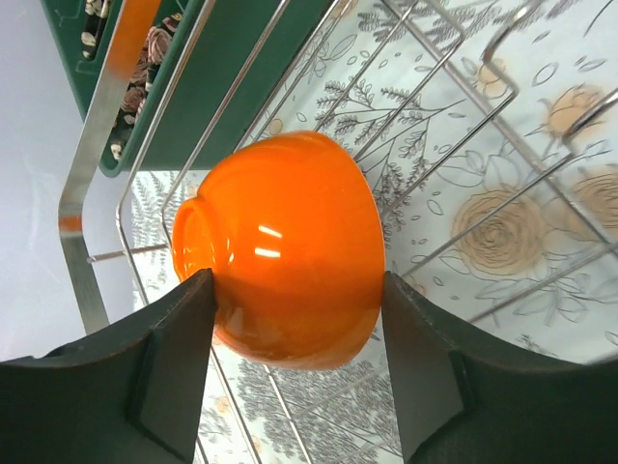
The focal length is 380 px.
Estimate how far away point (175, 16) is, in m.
0.21
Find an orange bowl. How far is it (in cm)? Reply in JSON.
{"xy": [282, 221], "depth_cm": 12.8}
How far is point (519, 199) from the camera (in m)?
0.16
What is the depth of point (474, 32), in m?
0.17
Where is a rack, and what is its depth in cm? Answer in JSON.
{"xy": [136, 16], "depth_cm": 16.2}
